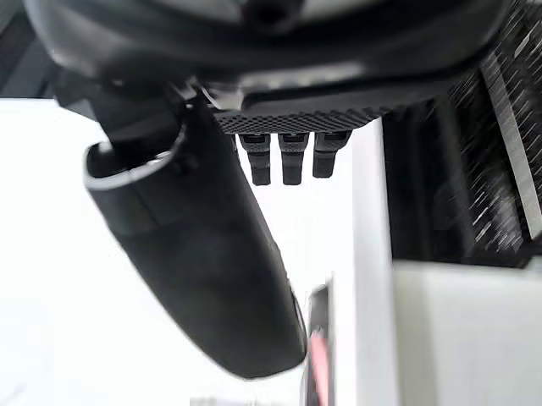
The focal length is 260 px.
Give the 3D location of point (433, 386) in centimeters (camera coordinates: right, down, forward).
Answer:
(15.5, 17.6, 24.9)

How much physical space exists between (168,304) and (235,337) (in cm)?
2.2

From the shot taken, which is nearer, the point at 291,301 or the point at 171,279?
the point at 171,279

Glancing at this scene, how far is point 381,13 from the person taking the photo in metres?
0.04

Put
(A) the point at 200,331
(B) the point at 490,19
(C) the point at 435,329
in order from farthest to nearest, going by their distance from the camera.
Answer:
1. (C) the point at 435,329
2. (A) the point at 200,331
3. (B) the point at 490,19

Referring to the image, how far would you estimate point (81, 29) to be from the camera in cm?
4.0

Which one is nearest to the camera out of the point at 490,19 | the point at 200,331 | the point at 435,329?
the point at 490,19

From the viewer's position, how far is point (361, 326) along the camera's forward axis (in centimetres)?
25.0

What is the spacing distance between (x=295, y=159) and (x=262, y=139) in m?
0.03

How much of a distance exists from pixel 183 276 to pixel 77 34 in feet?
0.16

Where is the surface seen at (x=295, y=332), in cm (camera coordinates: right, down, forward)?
(0.7, 4.1, 8.4)

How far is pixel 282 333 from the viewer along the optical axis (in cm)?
7.9

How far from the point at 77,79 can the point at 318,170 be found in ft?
0.41

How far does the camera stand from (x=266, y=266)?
0.07 m

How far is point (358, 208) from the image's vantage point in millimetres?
298

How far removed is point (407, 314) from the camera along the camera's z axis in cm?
27.3

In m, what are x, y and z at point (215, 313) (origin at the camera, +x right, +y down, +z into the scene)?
(-0.016, 0.028, 0.068)

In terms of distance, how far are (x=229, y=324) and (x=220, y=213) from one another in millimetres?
34

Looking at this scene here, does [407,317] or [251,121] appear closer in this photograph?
[251,121]

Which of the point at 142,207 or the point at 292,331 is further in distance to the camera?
the point at 292,331

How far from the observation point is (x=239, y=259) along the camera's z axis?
63mm

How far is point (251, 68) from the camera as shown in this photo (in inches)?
1.82
